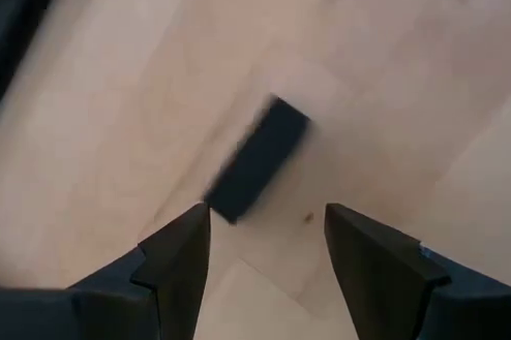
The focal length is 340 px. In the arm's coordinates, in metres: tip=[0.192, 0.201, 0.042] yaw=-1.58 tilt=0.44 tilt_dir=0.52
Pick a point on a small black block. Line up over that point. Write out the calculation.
Small black block: at (258, 160)
Spot straight below the gripper: (286, 209)
Gap right in the image: about -0.010 m
Gap up in the image: about 0.022 m
Image right, in the arm's axes = (cos(yaw), sin(yaw)) = (cos(-1.58), sin(-1.58)) = (-0.009, -1.000)
Image up, in the arm's axes = (-sin(yaw), cos(yaw)) = (1.000, -0.009)
Move = gap right * image right + gap up * image up = -0.010 * (-0.009, -1.000) + 0.022 * (1.000, -0.009) = (0.022, 0.010) m
Target = tip + move = (0.192, 0.201) + (0.022, 0.010) = (0.214, 0.211) m
Distance to move = sqrt(0.022^2 + 0.010^2) = 0.024 m
Lined up already (within 0.02 m)? 0.024 >= 0.02, so no
